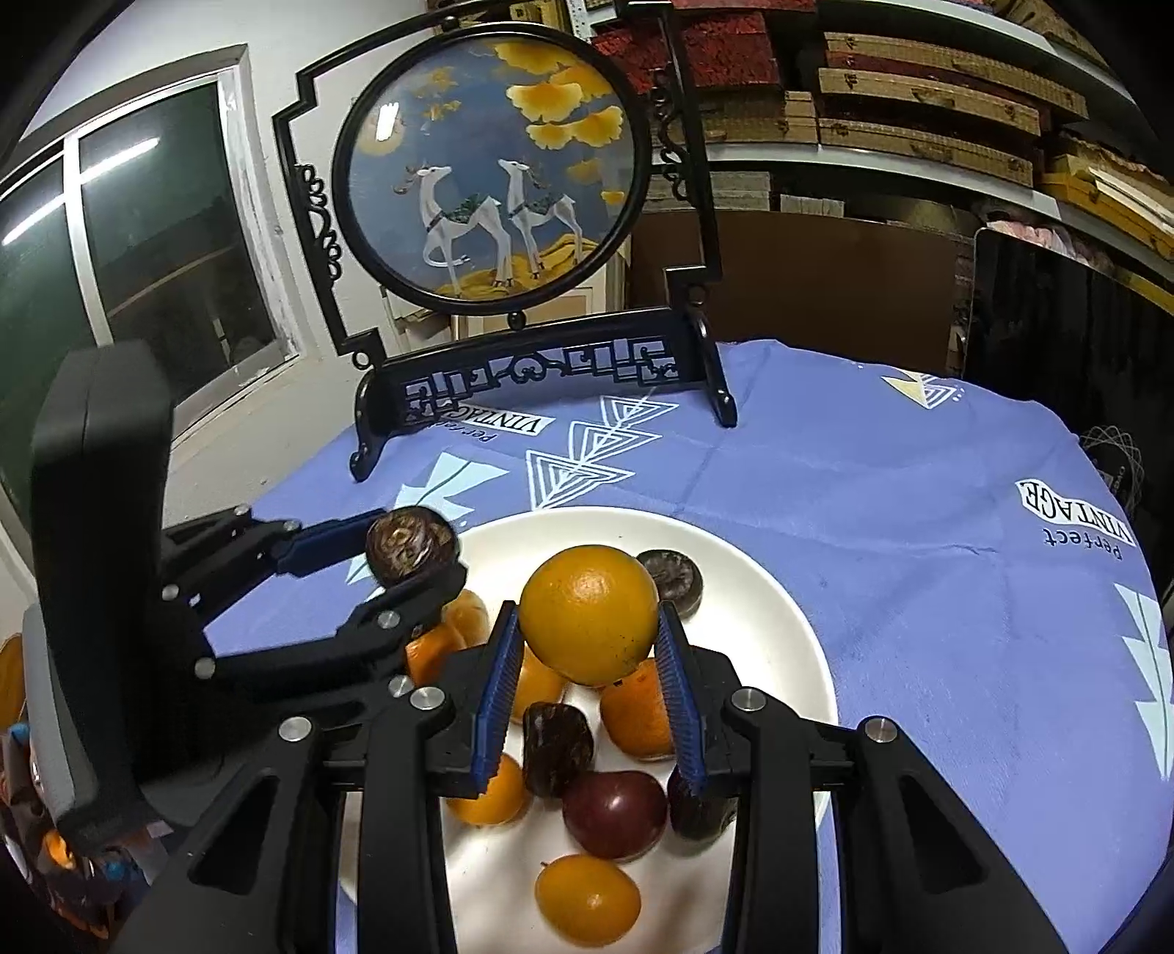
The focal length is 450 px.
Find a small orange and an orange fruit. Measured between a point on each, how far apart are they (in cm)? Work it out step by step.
Small orange: at (507, 796), depth ≈ 15.2 cm
Orange fruit: at (588, 604), depth ≈ 10.3 cm
Difference across the image ≈ 10.1 cm
Depth difference = 15.2 − 10.3 = 4.9 cm
Straight-line distance = √(difference across the image² + depth difference²) = √(10.1² + 4.9²) = 11.2 cm
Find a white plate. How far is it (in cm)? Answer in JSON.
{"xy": [748, 617], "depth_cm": 21.5}
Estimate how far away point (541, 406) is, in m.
0.480
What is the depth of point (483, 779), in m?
0.066
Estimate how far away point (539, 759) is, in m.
0.155
